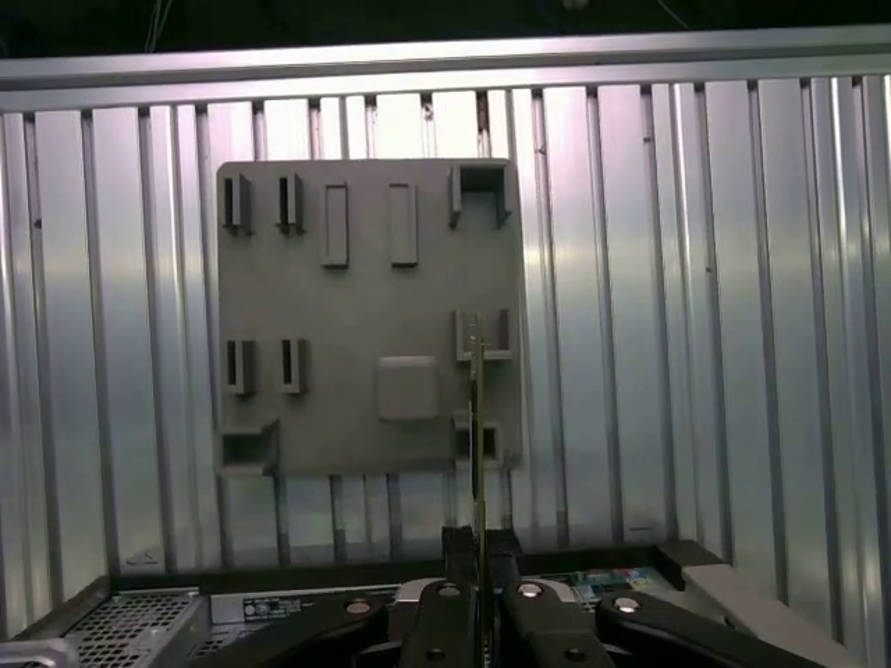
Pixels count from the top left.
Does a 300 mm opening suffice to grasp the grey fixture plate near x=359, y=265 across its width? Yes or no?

Yes.

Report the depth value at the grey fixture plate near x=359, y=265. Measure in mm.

381 mm.

